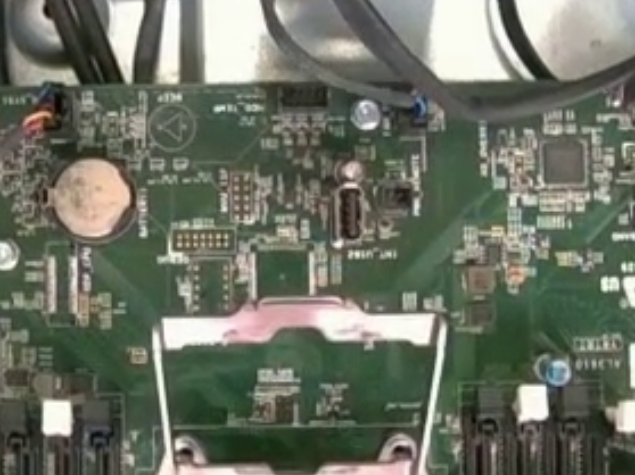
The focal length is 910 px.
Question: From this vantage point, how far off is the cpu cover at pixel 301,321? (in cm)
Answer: 23.3 centimetres

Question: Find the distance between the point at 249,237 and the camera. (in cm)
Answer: 23.4 centimetres

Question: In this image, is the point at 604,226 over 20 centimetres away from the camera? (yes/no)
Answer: Yes

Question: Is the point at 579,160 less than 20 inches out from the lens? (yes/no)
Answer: Yes

